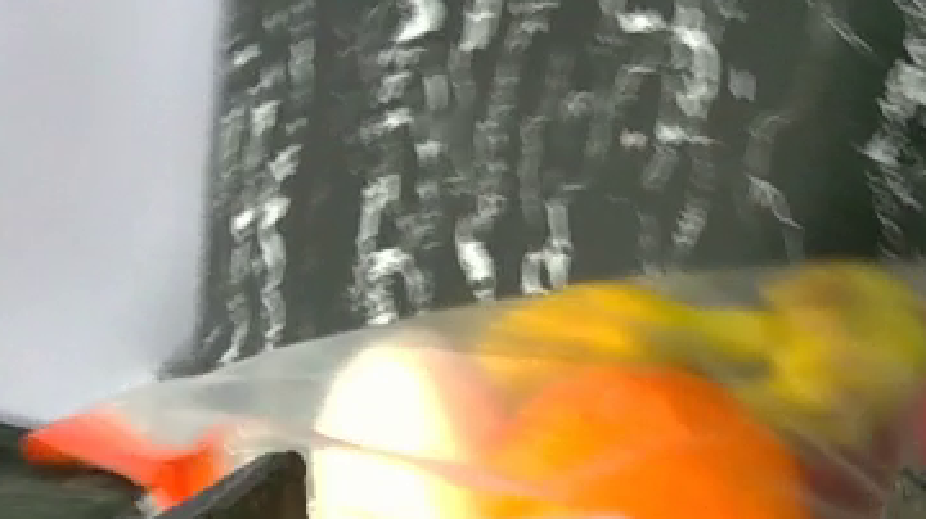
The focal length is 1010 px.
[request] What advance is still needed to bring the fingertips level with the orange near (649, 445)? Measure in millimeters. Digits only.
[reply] 42
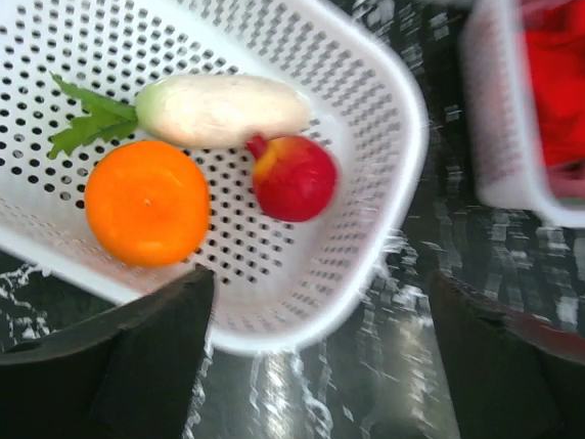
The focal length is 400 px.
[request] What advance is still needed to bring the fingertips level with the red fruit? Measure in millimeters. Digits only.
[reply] 124
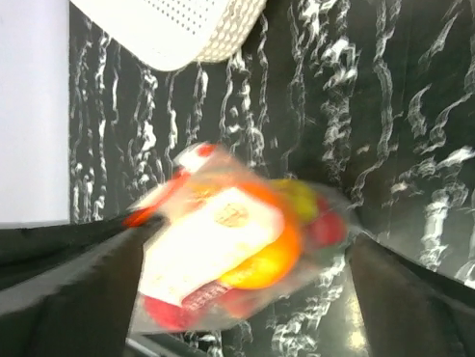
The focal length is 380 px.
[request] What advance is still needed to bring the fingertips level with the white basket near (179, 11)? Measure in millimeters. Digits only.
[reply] 412
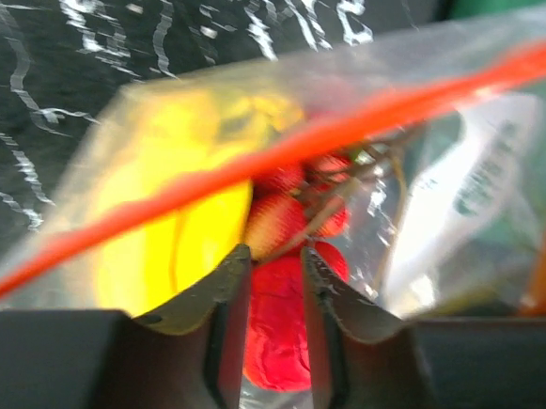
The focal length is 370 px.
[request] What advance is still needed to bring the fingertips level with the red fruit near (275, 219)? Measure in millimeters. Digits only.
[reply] 38
